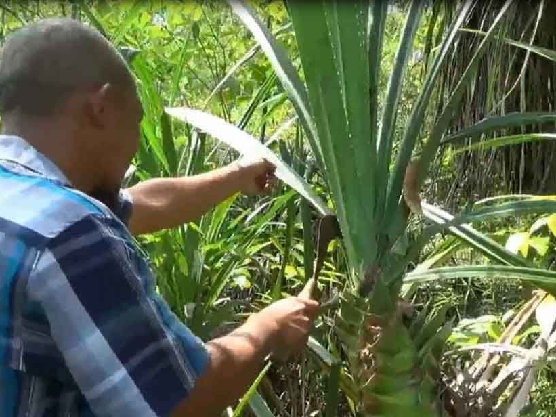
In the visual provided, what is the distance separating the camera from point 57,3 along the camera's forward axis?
244 cm

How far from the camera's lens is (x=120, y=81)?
1074mm

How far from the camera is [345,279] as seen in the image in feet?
5.66

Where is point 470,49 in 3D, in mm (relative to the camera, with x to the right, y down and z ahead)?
(588, -486, 2703)

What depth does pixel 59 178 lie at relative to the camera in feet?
3.37

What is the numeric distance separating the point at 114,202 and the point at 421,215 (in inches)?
16.7

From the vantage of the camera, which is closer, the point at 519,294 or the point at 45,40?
the point at 45,40

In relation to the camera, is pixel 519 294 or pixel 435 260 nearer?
pixel 435 260

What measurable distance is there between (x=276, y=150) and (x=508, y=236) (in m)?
0.55

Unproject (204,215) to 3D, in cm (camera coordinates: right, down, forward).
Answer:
(-14, 1, 169)

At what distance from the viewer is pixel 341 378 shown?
146 centimetres

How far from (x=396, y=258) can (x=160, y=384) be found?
0.38 m

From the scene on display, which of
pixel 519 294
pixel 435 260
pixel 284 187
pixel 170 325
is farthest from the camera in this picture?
pixel 519 294

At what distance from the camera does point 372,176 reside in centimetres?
118

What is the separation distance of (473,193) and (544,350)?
50.0 inches

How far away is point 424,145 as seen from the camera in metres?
1.19

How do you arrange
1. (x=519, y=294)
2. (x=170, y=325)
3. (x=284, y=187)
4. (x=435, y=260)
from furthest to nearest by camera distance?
(x=519, y=294), (x=284, y=187), (x=435, y=260), (x=170, y=325)

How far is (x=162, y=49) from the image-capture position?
2857mm

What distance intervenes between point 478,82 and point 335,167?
5.56 feet

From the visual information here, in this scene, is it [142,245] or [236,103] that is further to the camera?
[236,103]

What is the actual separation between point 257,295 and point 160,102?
0.55 m

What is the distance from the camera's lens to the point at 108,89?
1051mm

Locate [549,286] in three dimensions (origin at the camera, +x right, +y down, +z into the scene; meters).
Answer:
(0.38, 0.11, 1.22)
